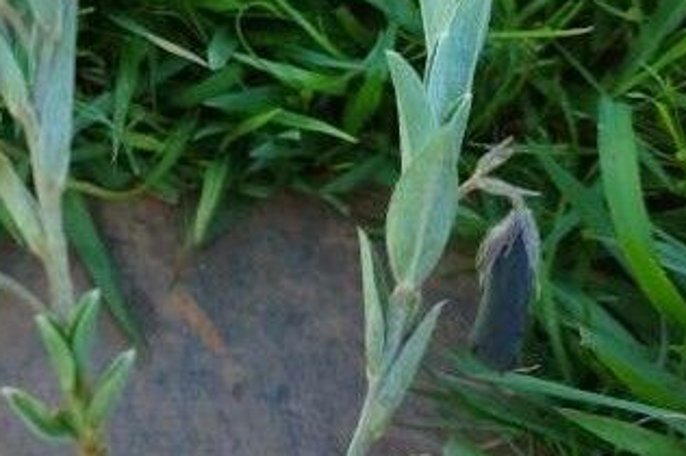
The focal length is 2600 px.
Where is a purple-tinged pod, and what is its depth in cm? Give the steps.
Location: (506, 289)
Endpoints: (493, 368), (517, 207)
Apparent size = √((517 - 493)² + (368 - 207)²) = 163 px
True size ≈ 3.2 cm
Depth = focal length × true size / apparent size = 2600 × 3.2 / 163 = 51.0 cm
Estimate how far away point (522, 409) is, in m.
0.71
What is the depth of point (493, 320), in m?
0.52
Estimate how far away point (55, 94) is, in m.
0.45
